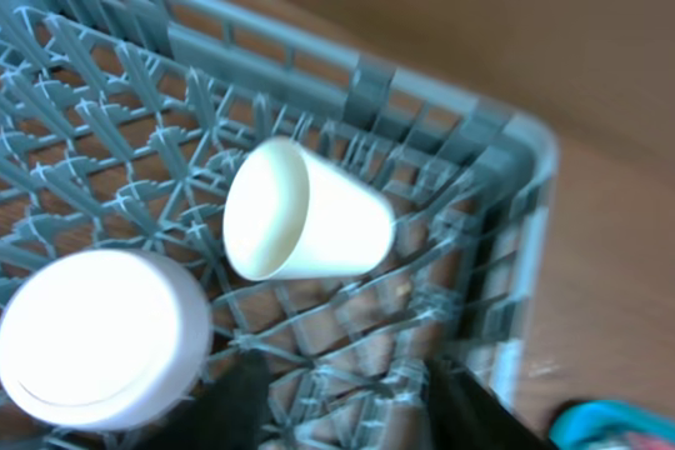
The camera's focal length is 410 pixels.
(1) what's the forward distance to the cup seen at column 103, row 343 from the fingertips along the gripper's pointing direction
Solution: roughly 0.105 m
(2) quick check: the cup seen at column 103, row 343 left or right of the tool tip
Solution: left
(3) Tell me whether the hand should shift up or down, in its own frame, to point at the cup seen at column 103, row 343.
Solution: down
